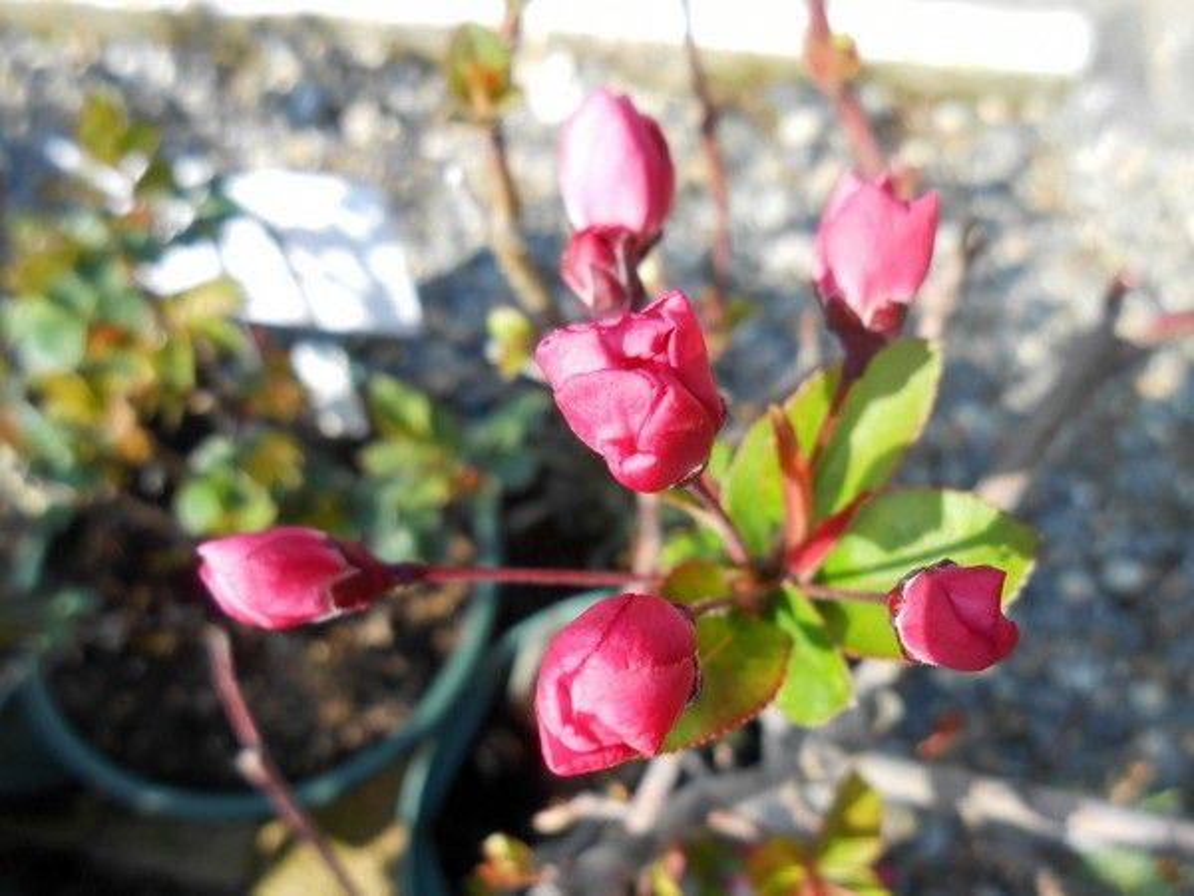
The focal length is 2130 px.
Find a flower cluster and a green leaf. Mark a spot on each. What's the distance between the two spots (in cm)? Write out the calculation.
Flower cluster: at (659, 450), depth ≈ 19.8 cm
Green leaf: at (914, 548), depth ≈ 23.2 cm
Offset across the image ≈ 3.1 cm
Depth offset = 23.2 − 19.8 = 3.4 cm
Distance = √(offset across the image² + depth offset²) = √(3.1² + 3.4²) = 4.6 cm
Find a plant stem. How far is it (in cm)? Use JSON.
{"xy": [528, 576], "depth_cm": 22.3}
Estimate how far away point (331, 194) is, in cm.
31.6
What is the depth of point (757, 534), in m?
0.245
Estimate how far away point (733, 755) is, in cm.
34.3
